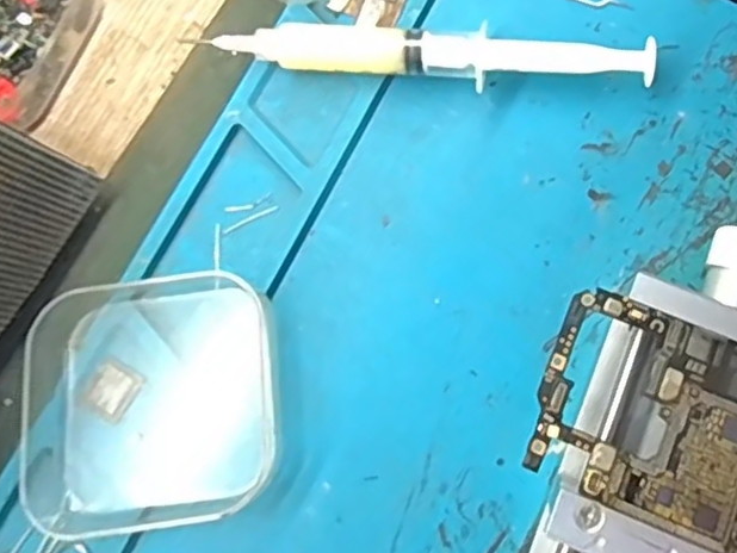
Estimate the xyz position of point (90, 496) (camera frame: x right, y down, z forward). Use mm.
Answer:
(-71, 56, 229)

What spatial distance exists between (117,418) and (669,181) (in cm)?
17.1

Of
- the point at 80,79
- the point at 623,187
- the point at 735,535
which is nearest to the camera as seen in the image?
the point at 735,535

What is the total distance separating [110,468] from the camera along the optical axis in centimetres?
23.0

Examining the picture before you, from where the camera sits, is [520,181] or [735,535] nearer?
[735,535]

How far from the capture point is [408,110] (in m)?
0.230

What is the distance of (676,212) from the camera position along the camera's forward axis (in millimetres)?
210

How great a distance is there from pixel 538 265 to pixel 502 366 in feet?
0.101

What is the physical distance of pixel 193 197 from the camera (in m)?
0.240

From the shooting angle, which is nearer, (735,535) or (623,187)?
(735,535)

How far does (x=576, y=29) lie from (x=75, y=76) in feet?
0.535

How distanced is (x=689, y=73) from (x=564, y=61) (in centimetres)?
4.1

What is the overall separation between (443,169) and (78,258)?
0.112 metres

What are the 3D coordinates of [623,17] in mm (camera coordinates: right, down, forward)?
(80, -82, 219)

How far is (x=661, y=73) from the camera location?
0.215 m

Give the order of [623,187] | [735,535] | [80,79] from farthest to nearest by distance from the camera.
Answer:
[80,79], [623,187], [735,535]

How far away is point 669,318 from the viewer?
18.0 cm

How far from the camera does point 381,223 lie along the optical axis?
228 mm

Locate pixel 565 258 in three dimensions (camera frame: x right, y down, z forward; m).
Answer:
(0.058, -0.005, 0.216)

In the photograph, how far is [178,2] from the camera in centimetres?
25.7

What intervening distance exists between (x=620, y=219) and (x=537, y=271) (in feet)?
0.097

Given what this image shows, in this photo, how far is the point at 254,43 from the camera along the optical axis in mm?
232

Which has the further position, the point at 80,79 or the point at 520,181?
the point at 80,79
